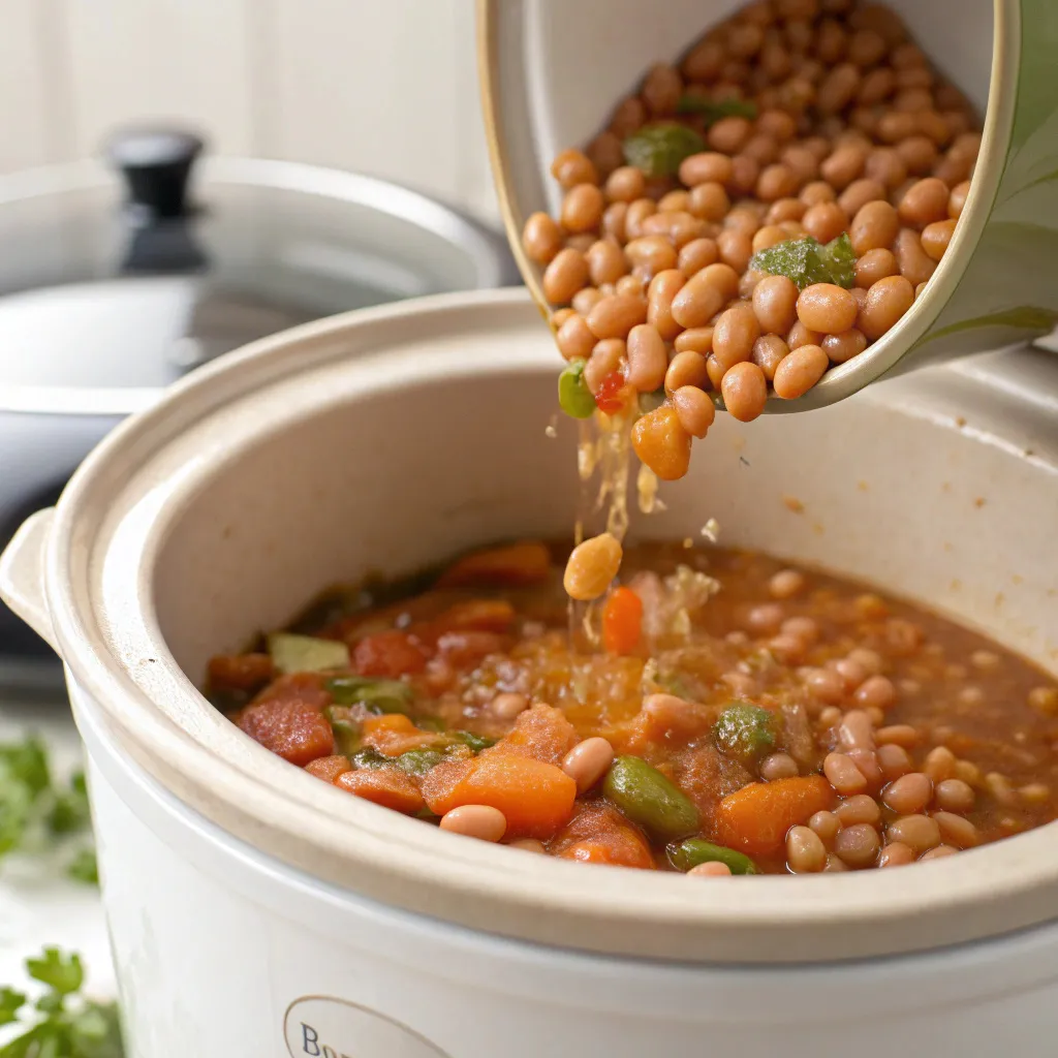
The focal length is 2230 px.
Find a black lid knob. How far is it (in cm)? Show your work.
Position in the image: (156, 169)
Endpoints: (145, 129), (169, 217)
Apparent size = √((169 - 145)² + (217 - 129)²) = 91 px
Physical size ≈ 3.4 cm
Depth = focal length × physical size / apparent size = 2230 × 3.4 / 91 = 83.3 cm
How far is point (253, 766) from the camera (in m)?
0.529
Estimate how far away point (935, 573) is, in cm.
72.5
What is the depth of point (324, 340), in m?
0.717
